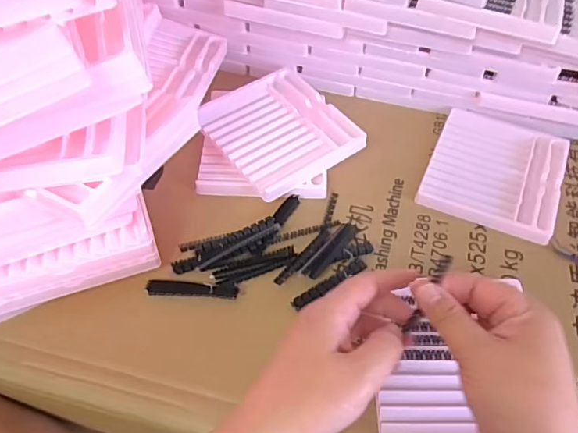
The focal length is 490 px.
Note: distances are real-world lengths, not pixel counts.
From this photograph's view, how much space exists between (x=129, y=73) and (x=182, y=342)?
223 mm

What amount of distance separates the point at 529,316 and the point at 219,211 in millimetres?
302

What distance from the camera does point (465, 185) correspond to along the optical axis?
0.506m

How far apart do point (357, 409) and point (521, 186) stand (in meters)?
0.332

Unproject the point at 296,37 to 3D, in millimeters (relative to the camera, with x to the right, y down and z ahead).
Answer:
(9, -202, 555)

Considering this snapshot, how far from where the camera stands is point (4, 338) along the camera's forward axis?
0.413 m

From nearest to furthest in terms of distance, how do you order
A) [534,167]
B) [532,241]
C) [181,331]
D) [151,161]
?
1. [151,161]
2. [181,331]
3. [532,241]
4. [534,167]

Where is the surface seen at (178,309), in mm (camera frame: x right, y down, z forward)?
(-95, 80, 425)

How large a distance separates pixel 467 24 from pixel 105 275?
40.8 cm

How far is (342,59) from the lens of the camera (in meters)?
0.567

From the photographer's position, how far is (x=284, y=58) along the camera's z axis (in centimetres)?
59.0

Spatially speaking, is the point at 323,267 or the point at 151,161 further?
the point at 323,267

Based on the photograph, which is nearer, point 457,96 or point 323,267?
point 323,267

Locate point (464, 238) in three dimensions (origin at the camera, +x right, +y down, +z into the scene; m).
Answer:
(0.172, 0.022, 0.474)

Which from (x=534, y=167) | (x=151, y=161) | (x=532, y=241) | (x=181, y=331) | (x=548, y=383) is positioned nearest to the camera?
(x=548, y=383)

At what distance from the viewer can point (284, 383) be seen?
276 mm

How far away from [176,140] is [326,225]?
16.5cm

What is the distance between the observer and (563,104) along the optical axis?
0.522 metres

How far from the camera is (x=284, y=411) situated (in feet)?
0.881

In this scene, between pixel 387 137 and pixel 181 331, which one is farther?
pixel 387 137

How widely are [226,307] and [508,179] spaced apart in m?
0.320

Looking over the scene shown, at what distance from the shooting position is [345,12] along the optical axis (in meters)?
0.502

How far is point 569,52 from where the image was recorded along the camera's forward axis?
0.464 metres
